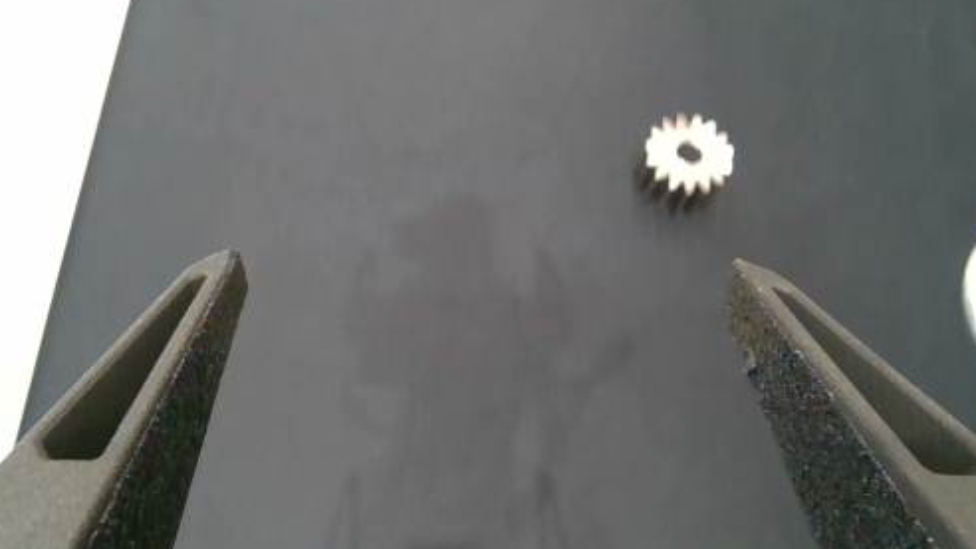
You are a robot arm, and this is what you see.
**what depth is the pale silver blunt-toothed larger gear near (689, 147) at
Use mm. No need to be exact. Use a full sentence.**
The pale silver blunt-toothed larger gear near (689, 147) sits 378mm from the camera.

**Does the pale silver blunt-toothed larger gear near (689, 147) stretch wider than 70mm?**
Nope

